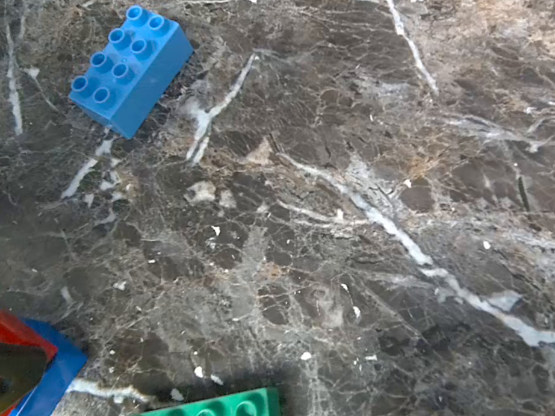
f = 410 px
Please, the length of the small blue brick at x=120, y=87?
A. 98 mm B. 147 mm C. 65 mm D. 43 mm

C. 65 mm

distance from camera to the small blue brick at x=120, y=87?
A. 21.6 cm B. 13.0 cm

A. 21.6 cm

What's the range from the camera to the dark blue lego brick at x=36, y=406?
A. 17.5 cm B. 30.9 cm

A. 17.5 cm

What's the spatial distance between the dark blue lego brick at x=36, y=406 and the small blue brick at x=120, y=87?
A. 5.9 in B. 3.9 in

A. 5.9 in

